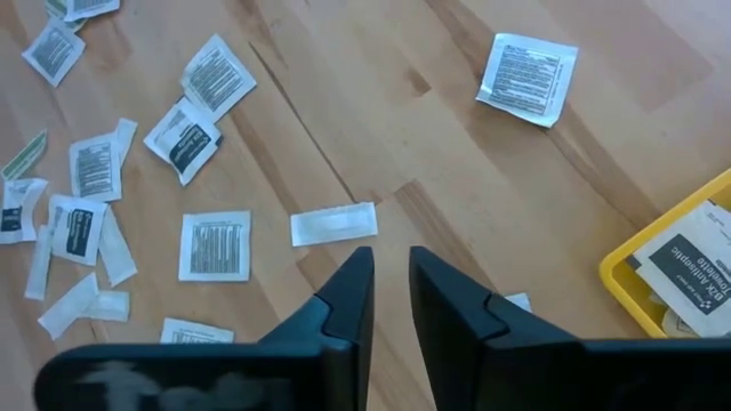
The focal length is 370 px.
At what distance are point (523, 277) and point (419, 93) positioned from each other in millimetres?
136

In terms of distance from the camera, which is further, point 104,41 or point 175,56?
point 104,41

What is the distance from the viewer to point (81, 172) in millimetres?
310

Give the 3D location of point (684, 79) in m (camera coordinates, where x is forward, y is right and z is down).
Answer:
(0.215, 0.188, -0.072)

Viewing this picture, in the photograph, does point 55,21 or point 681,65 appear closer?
point 681,65

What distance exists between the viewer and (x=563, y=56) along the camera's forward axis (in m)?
0.233

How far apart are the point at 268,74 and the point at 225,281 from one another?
15.7 cm

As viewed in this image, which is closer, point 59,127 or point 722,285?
point 722,285

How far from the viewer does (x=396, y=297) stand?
237mm

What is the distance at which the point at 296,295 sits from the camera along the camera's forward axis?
25.3 centimetres

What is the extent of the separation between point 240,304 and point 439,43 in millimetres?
228

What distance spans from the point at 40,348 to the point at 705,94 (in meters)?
0.498

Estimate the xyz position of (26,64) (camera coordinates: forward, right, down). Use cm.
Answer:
(34.7, -31.7, -13.0)

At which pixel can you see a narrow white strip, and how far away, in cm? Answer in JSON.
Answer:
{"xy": [332, 224], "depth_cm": 25.4}

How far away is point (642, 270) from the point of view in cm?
19.0

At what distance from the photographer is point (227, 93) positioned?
288 millimetres

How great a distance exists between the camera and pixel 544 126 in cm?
22.8

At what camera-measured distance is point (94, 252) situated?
29.6 cm
